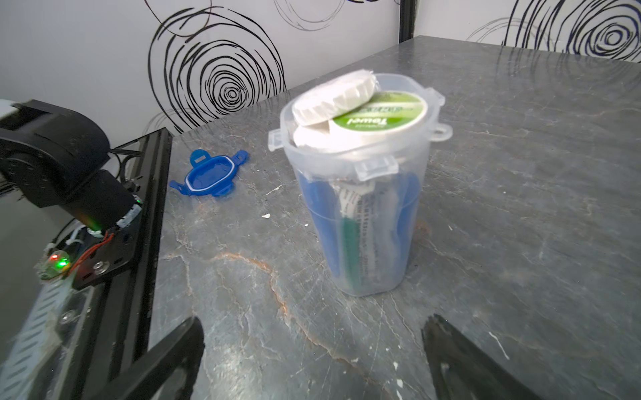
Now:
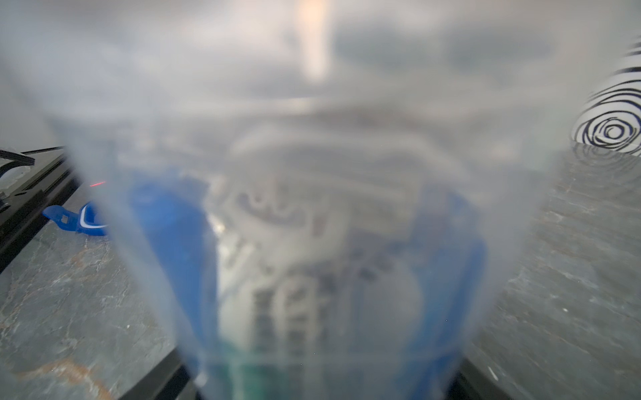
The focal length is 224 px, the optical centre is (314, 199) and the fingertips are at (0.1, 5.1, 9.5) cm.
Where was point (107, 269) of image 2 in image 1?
[220, 211]
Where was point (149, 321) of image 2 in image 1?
[259, 231]
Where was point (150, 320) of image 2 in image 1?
[259, 231]
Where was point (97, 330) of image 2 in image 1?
[233, 239]
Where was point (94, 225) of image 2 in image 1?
[198, 189]
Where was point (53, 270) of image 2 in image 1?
[191, 216]
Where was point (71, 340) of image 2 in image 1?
[223, 244]
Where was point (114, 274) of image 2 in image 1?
[226, 213]
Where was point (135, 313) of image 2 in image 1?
[249, 229]
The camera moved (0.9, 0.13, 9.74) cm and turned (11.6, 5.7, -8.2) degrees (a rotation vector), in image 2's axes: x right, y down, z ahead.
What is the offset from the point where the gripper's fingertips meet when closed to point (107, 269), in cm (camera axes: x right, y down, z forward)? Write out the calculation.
Match in image 1: (220, 211)
Lens distortion: small
With the camera's turn undone = (220, 211) rotated by (-11.6, -5.7, 8.2) degrees = (185, 243)
Parallax in x = 185 - 107 = 78 px
Pixels from centre = 185 - 314 = -129 px
Depth = (focal length · move right - pixels from centre · move ahead) / parallax = (224 · 0.9 - (-129) · 9.74) / 78 = (201.6 - (-1256.46)) / 78 = 1458.06 / 78 = 18.7 cm
Right of the camera ≈ -17.3 cm
Down from the camera ≈ 5.5 cm
From the fingertips = (right, down, depth) - fingertips = (-17.3, 5.5, 18.7) - (0.1, 5.1, 9.5) = (-17.4, 0.4, 9.2) cm
Between the fingers? no
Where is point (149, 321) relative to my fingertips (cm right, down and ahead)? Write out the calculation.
Match in image 1: (259, 231)
Lens distortion: small
With the camera's turn undone = (259, 231) rotated by (-11.6, -5.7, 8.2) degrees = (224, 270)
Parallax in x = 224 - 149 = 75 px
Pixels from centre = 224 - 314 = -90 px
Depth = (focal length · move right - pixels from centre · move ahead) / parallax = (224 · 0.9 - (-90) · 9.74) / 75 = (201.6 - (-876.6)) / 75 = 1078.2 / 75 = 14.4 cm
Right of the camera ≈ -10.6 cm
Down from the camera ≈ 7.3 cm
From the fingertips = (right, down, depth) - fingertips = (-10.6, 7.3, 14.4) - (0.1, 5.1, 9.5) = (-10.7, 2.2, 4.9) cm
Between the fingers? no
